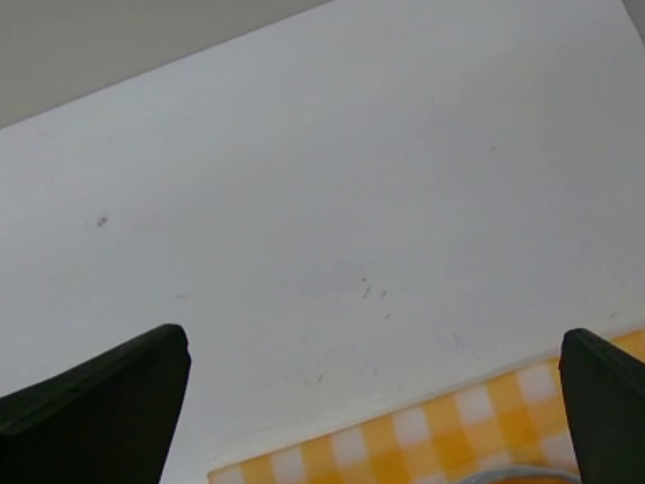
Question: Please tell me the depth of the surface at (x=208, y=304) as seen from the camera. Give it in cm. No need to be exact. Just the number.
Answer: 58

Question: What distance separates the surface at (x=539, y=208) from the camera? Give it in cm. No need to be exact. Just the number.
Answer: 52

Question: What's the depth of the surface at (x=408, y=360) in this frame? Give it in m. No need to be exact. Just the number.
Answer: 0.51

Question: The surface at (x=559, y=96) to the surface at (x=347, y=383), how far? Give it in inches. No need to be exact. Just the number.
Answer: 12

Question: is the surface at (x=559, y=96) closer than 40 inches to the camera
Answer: yes

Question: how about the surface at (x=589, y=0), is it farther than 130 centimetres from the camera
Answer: no

